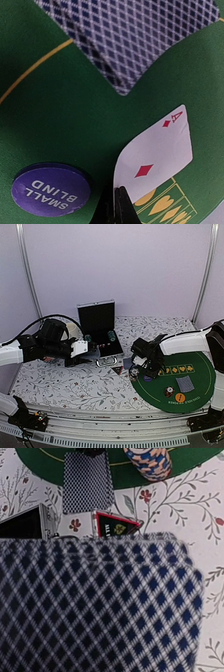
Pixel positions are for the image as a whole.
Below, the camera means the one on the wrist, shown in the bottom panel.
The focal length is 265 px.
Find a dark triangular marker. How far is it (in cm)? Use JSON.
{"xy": [116, 524], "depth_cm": 30.4}
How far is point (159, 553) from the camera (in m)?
0.06
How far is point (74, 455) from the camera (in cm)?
35.4
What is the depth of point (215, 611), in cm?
22.4
